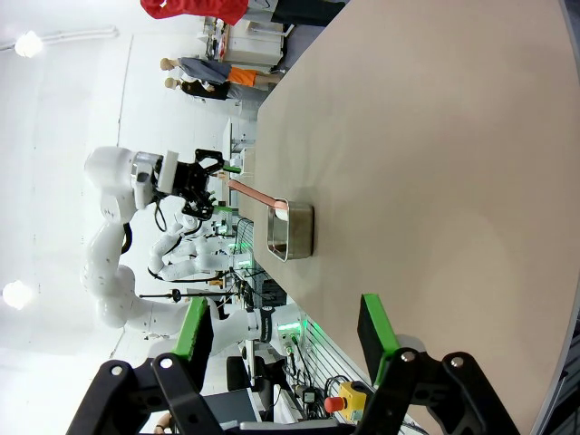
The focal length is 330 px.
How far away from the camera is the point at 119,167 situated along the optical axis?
606 mm

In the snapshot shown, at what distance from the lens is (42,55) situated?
3.357 metres

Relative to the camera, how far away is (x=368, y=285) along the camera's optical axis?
0.449 meters

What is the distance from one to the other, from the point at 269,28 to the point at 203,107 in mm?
1407

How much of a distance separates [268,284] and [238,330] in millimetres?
1138

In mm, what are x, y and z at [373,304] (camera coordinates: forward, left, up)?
(131, -34, -33)

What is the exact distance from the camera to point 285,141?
869mm

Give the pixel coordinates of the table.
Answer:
(435, 136)

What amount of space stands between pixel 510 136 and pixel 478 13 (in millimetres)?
127

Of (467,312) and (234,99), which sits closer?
(467,312)

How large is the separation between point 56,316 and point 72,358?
592 mm

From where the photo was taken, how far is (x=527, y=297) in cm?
20.4

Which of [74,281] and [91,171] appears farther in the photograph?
[74,281]

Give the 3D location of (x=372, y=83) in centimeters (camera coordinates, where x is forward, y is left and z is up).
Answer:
(43.2, -11.6, 20.0)

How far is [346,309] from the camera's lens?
0.508 metres

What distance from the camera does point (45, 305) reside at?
11.319 feet

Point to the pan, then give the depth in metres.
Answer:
(290,231), 0.623 metres

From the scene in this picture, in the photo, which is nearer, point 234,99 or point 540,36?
point 540,36

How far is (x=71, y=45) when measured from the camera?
3524mm
